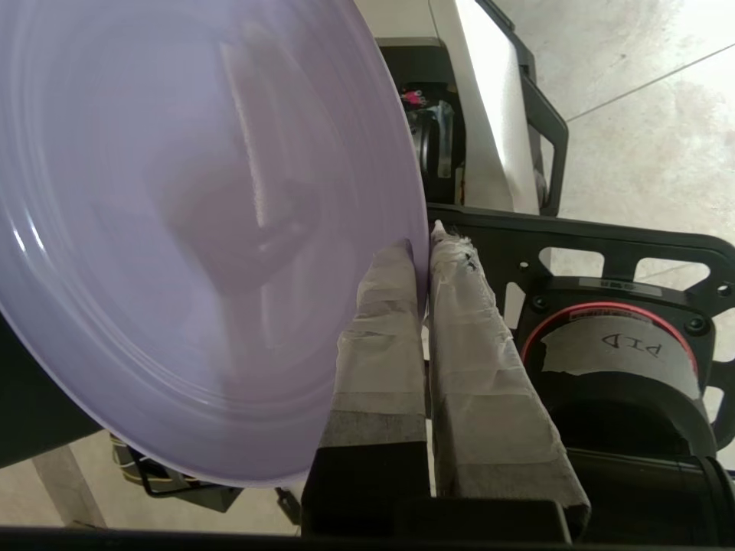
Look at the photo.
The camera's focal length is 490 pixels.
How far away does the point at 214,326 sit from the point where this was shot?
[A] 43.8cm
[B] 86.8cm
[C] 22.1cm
C
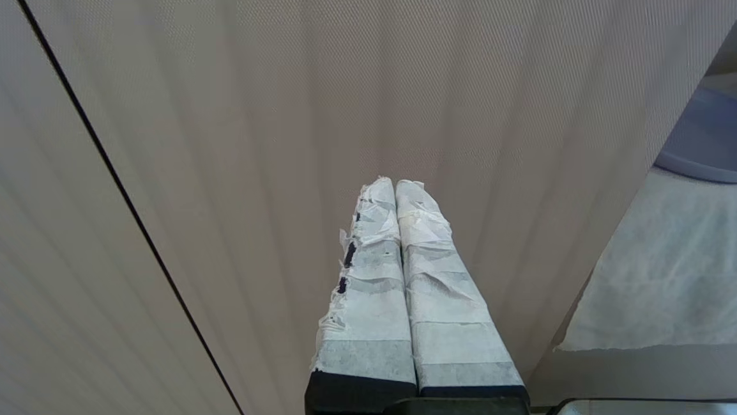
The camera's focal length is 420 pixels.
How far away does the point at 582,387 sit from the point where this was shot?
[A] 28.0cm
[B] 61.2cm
B
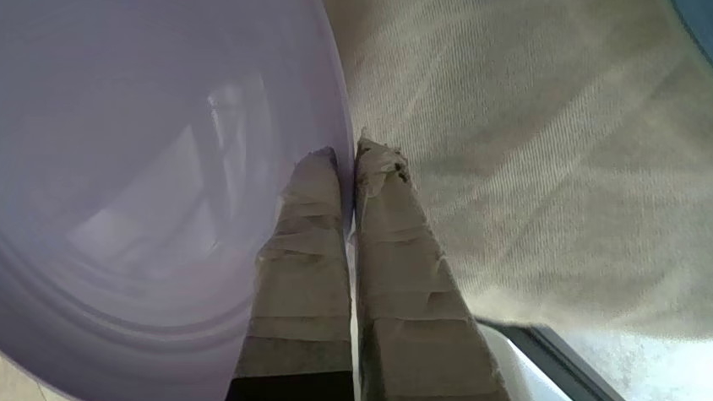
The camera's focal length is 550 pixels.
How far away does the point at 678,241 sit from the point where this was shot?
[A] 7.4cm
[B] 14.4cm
B
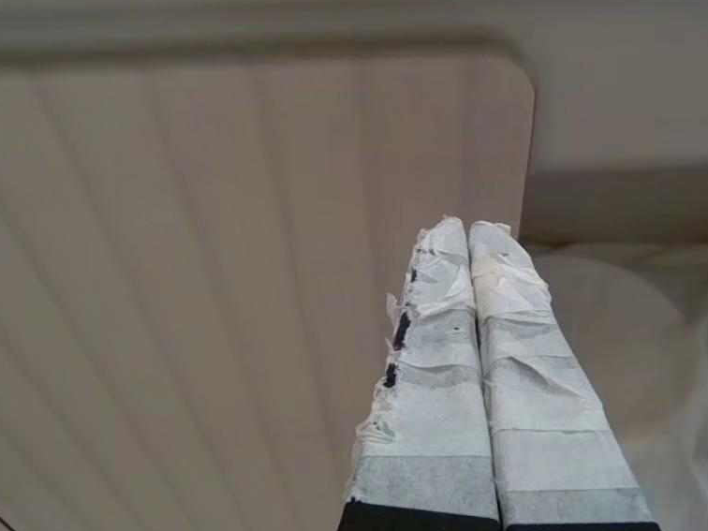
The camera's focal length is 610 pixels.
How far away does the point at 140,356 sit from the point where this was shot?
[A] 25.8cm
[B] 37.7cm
B
